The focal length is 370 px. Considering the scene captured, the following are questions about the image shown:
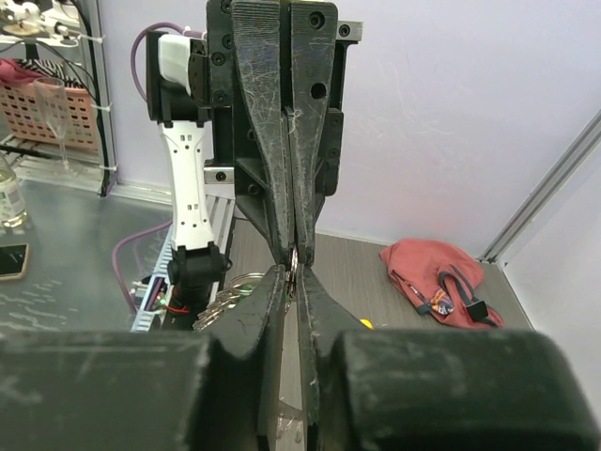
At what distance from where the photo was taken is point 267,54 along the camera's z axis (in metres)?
0.161

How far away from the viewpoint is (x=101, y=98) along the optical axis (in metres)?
0.720

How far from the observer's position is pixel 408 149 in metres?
0.821

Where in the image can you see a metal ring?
[294, 266]

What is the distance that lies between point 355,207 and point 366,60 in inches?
13.75

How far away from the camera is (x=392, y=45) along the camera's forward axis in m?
0.680

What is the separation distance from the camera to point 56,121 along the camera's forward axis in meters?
0.814

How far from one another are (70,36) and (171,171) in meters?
0.360

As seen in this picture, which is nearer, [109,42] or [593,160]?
[109,42]

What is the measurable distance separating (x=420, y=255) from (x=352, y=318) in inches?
32.45

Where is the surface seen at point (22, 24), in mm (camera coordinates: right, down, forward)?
(-478, -358, 640)

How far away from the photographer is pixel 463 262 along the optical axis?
0.882 metres

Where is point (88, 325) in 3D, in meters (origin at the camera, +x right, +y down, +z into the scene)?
(-0.340, 0.158, 0.602)

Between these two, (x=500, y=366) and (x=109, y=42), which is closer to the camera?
(x=500, y=366)

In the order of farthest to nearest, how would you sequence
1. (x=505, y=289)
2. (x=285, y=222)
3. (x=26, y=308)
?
(x=505, y=289) > (x=26, y=308) > (x=285, y=222)

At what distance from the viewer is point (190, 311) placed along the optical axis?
2.153 feet

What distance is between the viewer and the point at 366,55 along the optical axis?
0.693 metres

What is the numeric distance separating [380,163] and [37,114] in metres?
0.790
